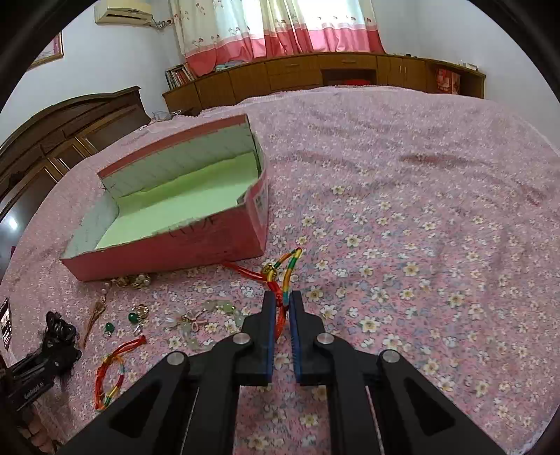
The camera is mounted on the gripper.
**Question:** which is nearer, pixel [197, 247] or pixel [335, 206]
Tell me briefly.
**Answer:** Looks like pixel [197, 247].

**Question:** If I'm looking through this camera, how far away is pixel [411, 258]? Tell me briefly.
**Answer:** Depth: 0.134 m.

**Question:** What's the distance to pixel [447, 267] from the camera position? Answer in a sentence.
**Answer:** I'd say 0.124 m.

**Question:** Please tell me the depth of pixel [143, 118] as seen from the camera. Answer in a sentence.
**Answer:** Pixel [143, 118] sits about 1.280 m away.

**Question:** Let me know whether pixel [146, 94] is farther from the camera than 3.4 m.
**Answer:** no

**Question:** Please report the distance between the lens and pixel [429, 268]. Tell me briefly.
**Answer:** 0.126 m or so.

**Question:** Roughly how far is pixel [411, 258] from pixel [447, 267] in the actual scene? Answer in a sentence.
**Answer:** It comes to 0.032 m.

